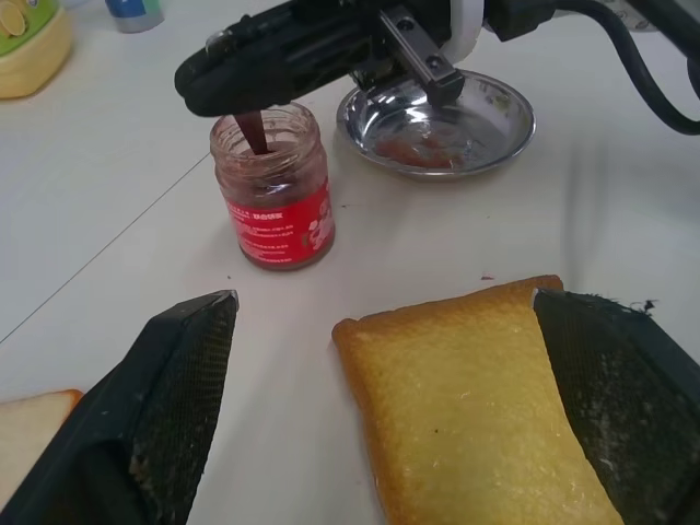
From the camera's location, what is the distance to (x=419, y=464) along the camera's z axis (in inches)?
6.29

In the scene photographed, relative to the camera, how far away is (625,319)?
71 millimetres

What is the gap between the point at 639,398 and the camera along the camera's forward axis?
0.211ft

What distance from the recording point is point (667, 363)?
0.201ft

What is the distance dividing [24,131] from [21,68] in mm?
70

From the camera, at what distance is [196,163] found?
0.33 metres

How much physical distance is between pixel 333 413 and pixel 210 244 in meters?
0.14

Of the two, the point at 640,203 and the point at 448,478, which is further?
the point at 640,203

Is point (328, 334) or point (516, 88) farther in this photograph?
point (516, 88)

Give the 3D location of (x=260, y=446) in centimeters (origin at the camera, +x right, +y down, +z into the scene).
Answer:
(-3.9, 7.8, 19.0)

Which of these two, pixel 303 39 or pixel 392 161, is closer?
pixel 303 39

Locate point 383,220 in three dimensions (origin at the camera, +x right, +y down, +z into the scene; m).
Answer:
(0.022, -0.032, 0.277)

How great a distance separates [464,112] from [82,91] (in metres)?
0.37

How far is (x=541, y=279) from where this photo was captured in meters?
0.21

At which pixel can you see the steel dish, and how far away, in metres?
(438, 121), 0.338 metres

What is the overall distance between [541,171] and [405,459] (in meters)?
0.23

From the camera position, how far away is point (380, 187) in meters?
0.30

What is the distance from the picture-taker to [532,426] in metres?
0.17
